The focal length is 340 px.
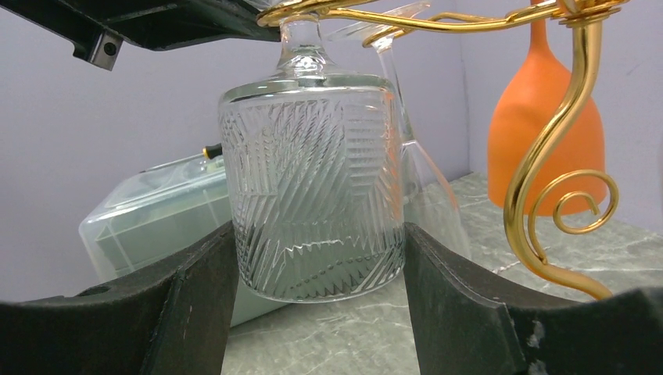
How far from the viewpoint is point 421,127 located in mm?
713

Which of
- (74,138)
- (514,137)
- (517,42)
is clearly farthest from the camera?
(517,42)

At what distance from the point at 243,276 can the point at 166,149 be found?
1.673 feet

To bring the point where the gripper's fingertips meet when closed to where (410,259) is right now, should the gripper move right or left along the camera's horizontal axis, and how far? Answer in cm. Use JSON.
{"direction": "right", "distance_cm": 3.2}

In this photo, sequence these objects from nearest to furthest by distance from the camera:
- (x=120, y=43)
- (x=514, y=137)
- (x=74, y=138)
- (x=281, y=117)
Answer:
(x=281, y=117) < (x=120, y=43) < (x=514, y=137) < (x=74, y=138)

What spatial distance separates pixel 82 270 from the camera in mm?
566

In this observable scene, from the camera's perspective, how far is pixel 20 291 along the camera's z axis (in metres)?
0.543

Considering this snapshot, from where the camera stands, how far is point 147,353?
6.9 centimetres

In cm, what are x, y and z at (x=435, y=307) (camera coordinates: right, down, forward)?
(2.7, 3.4, 9.4)

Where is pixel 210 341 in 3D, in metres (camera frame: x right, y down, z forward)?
(-0.038, 0.047, 0.102)

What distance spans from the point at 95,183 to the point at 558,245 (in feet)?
2.319

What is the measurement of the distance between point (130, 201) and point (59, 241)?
25.3 cm

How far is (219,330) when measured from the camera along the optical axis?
0.361 ft

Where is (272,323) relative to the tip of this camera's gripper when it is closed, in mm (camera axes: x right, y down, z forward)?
(-84, 170, 317)

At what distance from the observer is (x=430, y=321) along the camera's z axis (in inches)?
3.90

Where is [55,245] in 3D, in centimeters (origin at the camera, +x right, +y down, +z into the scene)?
(-45.6, 9.7, 54.3)

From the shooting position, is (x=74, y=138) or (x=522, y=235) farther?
(x=74, y=138)

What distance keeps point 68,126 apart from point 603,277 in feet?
2.491

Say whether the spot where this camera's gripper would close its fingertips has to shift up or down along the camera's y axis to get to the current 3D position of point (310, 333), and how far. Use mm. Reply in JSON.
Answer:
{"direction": "down", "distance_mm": 171}

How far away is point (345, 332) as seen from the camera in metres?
0.423

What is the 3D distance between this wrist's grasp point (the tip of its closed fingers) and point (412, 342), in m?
0.300

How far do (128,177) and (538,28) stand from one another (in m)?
0.585

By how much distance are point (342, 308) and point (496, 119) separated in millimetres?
318

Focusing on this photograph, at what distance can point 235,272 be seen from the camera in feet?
0.416

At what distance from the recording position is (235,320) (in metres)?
0.464

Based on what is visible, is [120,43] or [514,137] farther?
[514,137]

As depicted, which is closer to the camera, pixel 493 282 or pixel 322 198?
pixel 493 282
